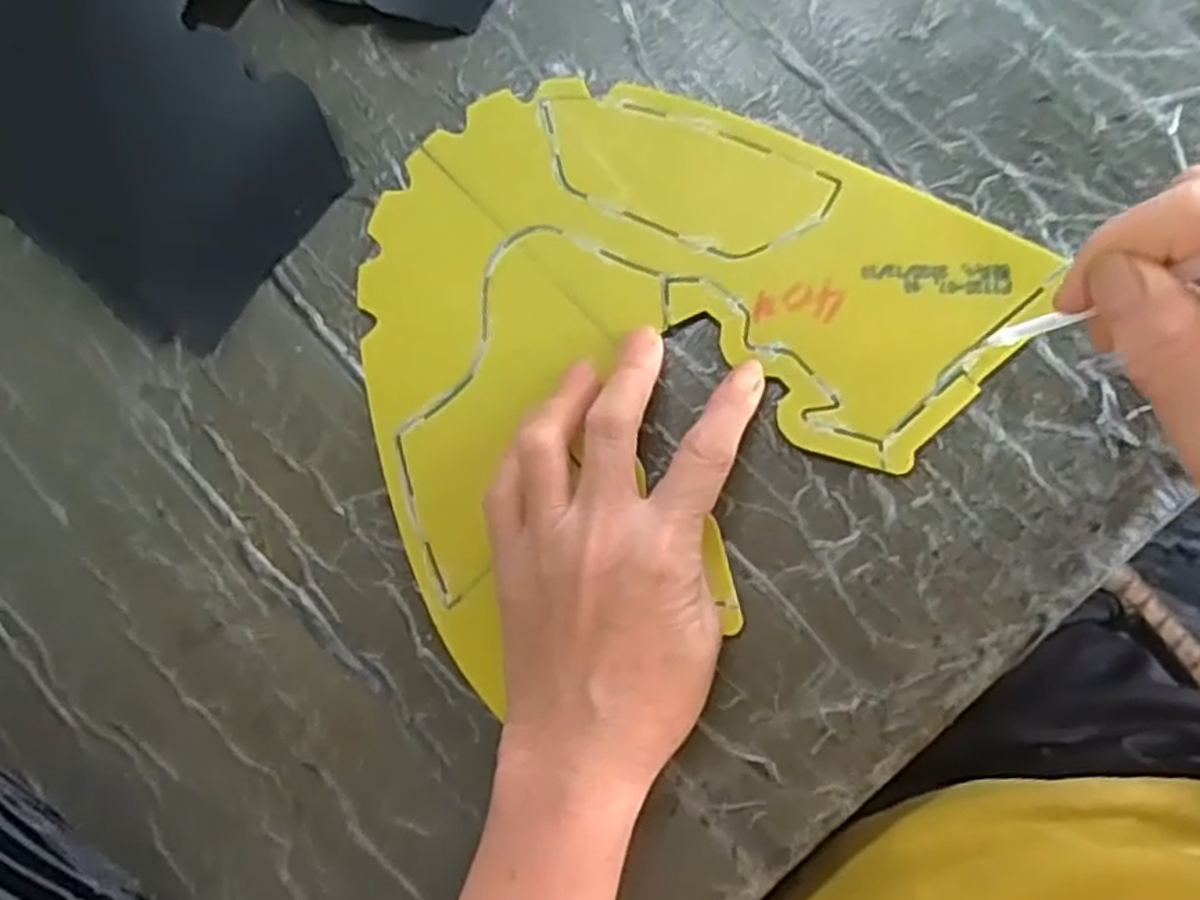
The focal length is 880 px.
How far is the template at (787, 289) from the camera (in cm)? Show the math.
Edge pixels: (435, 631), (1064, 257)
True size ~ 27.6 cm
Apparent size = sqrt((1064 - 435)**2 + (631 - 257)**2) = 732 px
Depth = focal length * true size / apparent size = 880 * 27.6 / 732 = 33.2 cm
